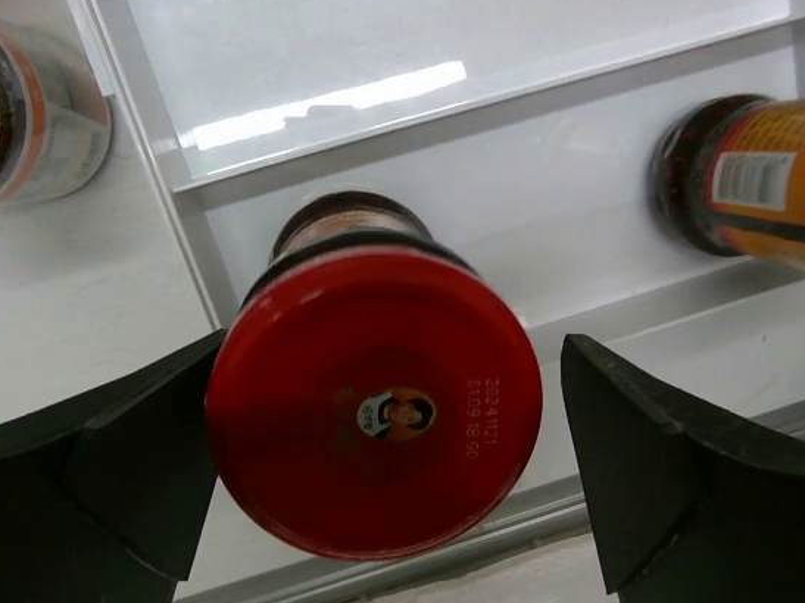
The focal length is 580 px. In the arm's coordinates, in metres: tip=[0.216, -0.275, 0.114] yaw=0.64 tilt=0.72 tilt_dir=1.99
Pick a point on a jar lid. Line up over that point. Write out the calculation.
Jar lid: at (374, 403)
Where the gripper would land: (399, 345)
Offset right in the image ≈ -0.010 m
Offset up in the image ≈ 0.004 m
Image right, in the arm's axes = (cos(yaw), sin(yaw)) = (cos(0.64), sin(0.64)) = (0.802, 0.597)
Image up, in the arm's axes = (-sin(yaw), cos(yaw)) = (-0.597, 0.802)
Move = offset right × image right + offset up × image up = -0.010 × (0.802, 0.597) + 0.004 × (-0.597, 0.802) = (-0.010, -0.003) m
Goal = tip + move = (0.216, -0.275) + (-0.010, -0.003) = (0.206, -0.278) m
Length of the move = √((-0.010)² + (-0.003)²) = 0.010 m
Already lined up (within 0.02 m)? 0.010 < 0.02, so yes
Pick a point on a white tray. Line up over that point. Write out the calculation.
White tray: at (270, 53)
Where the gripper would land: (399, 345)
Offset right in the image ≈ -0.035 m
Offset up in the image ≈ 0.088 m
Image right, in the arm's axes = (cos(yaw), sin(yaw)) = (cos(0.64), sin(0.64)) = (0.802, 0.597)
Image up, in the arm's axes = (-sin(yaw), cos(yaw)) = (-0.597, 0.802)
Move = offset right × image right + offset up × image up = -0.035 × (0.802, 0.597) + 0.088 × (-0.597, 0.802) = (-0.081, 0.050) m
Goal = tip + move = (0.216, -0.275) + (-0.081, 0.050) = (0.135, -0.225) m
Length of the move = √((-0.081)² + 0.050²) = 0.095 m
Already lined up (within 0.02 m)? 0.095 ≥ 0.02, so no
